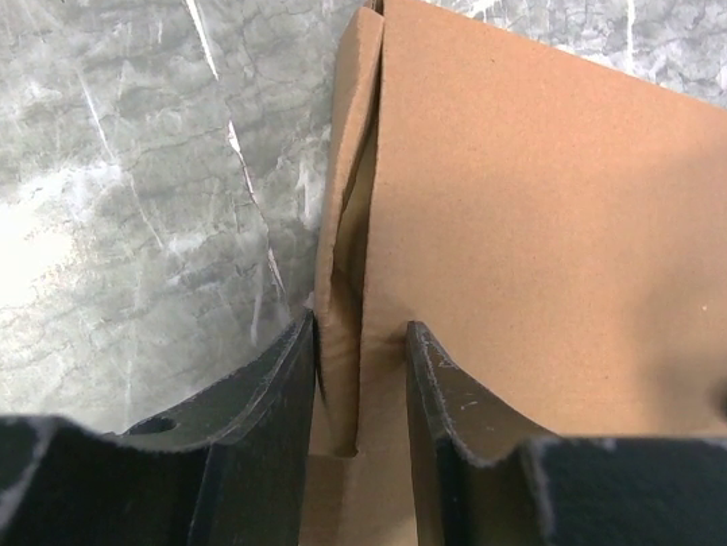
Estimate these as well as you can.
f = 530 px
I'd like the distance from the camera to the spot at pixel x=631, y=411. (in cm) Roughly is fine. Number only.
18
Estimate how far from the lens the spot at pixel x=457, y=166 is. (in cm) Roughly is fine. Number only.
16
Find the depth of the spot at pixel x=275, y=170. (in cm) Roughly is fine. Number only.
17
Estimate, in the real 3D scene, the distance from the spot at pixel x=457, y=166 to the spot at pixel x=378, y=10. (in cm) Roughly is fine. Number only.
5
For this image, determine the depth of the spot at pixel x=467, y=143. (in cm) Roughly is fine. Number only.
16
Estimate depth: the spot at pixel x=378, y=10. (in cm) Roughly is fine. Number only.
16
